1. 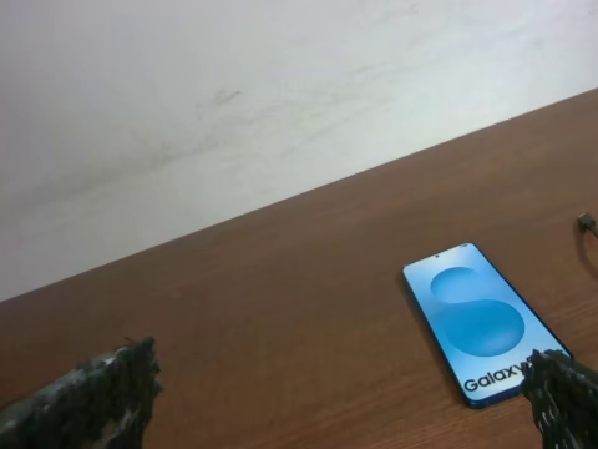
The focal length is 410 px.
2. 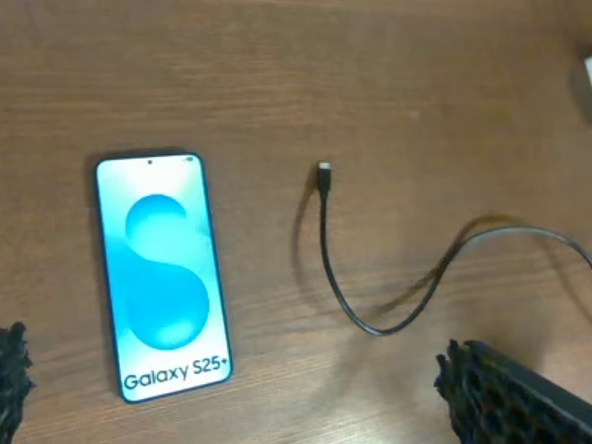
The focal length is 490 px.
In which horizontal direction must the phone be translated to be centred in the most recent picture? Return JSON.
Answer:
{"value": "right"}
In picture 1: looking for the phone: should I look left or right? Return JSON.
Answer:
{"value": "right"}
